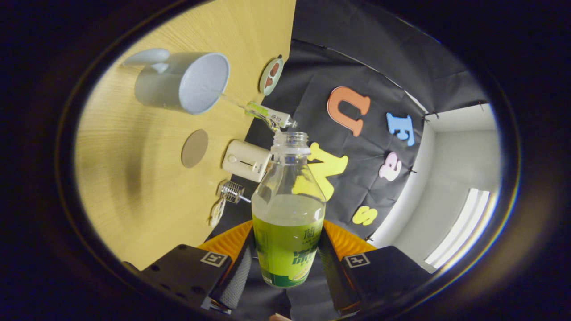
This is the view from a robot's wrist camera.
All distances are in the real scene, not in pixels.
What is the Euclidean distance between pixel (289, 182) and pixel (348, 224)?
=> Around 46.0 inches.
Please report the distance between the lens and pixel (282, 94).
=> Estimated at 27.1 inches.
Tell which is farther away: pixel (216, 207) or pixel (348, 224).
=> I think pixel (348, 224).
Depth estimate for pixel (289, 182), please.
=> Pixel (289, 182) sits about 3.9 inches away.
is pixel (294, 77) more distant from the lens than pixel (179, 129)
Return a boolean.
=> true
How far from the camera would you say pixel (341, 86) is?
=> Around 27.9 inches.
